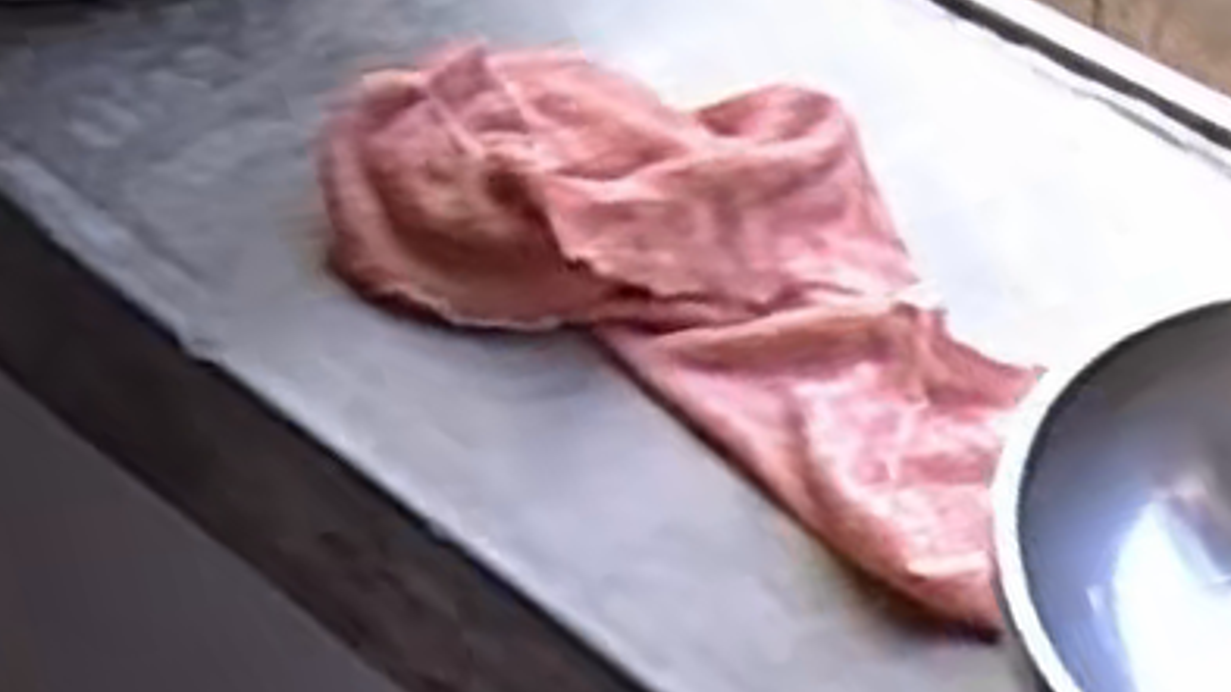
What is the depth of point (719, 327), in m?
0.623
